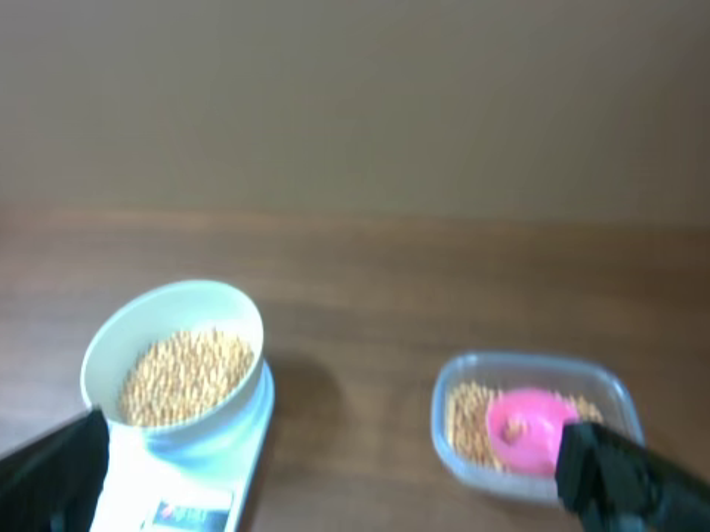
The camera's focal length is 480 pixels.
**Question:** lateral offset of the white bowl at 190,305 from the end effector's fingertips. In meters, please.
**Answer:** left by 0.162 meters

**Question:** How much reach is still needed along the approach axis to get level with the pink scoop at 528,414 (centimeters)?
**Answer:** 26.2 centimeters

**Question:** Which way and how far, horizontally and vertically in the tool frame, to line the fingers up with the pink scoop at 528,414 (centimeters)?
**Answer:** right by 16.6 centimeters, then down by 22.7 centimeters

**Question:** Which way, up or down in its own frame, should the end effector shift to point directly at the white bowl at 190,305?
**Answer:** down

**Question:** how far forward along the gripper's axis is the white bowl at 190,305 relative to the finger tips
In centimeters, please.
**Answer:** 37.0 centimeters

